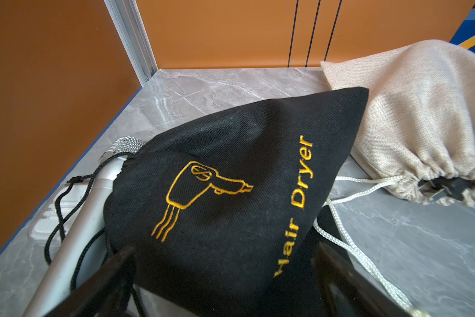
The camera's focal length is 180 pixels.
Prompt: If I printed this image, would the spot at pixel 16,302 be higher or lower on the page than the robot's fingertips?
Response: lower

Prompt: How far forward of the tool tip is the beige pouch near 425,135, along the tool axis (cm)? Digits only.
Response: 8.2

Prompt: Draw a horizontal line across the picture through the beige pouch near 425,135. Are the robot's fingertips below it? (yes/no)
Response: yes

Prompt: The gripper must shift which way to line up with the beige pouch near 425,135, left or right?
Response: right

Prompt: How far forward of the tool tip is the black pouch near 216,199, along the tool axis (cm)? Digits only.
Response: 3.3

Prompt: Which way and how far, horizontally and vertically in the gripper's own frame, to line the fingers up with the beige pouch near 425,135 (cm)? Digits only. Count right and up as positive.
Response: (17.0, 2.8)

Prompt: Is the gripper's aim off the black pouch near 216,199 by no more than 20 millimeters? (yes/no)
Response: yes

